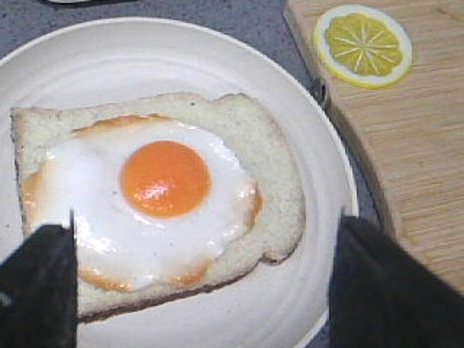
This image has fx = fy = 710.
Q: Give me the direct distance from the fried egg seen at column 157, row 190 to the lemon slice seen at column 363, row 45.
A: Around 15.7 cm.
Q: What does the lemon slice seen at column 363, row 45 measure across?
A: About 5.9 cm.
